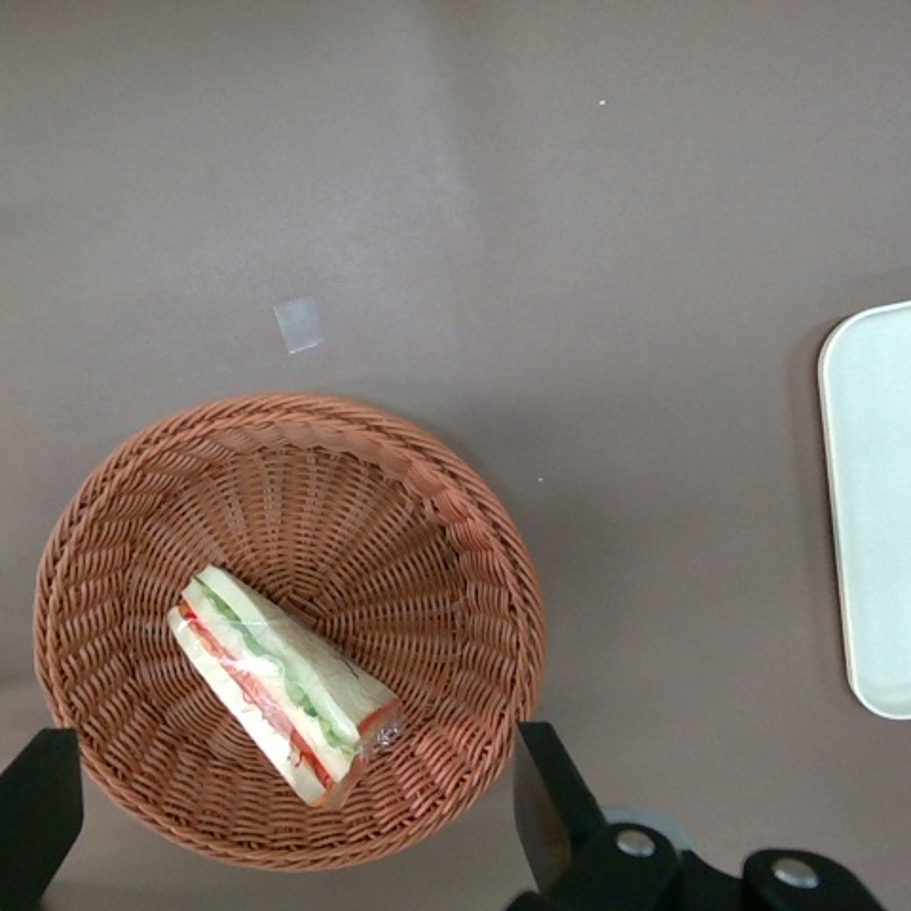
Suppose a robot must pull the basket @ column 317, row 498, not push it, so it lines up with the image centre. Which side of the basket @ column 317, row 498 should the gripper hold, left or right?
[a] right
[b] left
[a]
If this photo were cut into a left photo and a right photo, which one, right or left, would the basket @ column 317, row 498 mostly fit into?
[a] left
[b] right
[a]
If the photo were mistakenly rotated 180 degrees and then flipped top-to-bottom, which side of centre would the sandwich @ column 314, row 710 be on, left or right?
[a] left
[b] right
[b]
